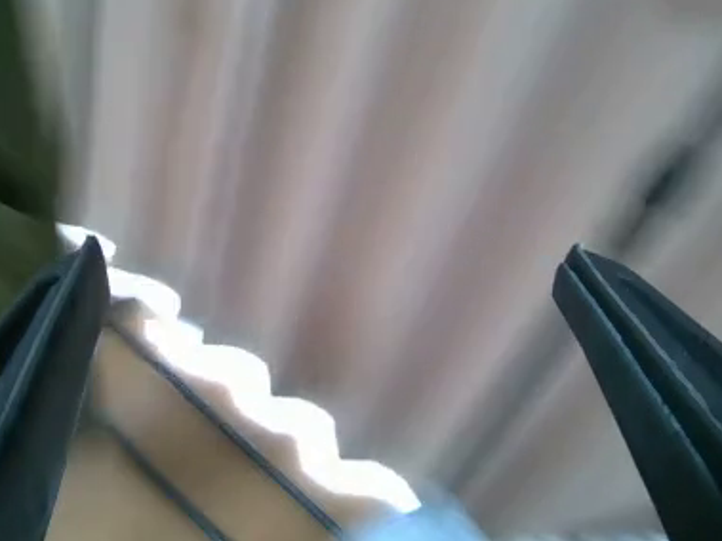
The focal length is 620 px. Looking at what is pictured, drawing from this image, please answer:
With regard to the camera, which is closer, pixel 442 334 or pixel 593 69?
pixel 593 69

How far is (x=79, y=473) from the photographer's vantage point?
3.019ft

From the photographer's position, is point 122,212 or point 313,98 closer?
point 313,98

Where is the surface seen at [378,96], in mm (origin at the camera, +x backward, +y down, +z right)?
(-800, -220, 19)

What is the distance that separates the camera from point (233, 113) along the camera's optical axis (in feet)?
3.036

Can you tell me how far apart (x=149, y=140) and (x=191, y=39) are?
0.211 m

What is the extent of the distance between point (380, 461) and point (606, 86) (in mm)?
727

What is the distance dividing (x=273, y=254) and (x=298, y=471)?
0.372 metres

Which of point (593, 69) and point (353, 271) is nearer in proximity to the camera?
point (593, 69)

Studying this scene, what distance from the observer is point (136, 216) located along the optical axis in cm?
113.4

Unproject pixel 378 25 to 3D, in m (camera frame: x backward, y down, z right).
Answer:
(-0.763, -0.294, 0.018)

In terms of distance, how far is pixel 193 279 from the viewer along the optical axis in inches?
45.14

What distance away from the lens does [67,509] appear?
874 millimetres

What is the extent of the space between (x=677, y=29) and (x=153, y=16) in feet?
2.166

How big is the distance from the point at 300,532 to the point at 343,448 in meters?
0.196

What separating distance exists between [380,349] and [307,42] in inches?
19.04

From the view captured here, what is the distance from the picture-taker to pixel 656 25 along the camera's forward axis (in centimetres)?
63.8

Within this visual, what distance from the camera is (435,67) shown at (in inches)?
29.01

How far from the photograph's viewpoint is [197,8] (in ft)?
2.772

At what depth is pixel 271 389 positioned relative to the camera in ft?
3.774

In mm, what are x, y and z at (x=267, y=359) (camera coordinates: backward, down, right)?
(-1137, 165, -175)
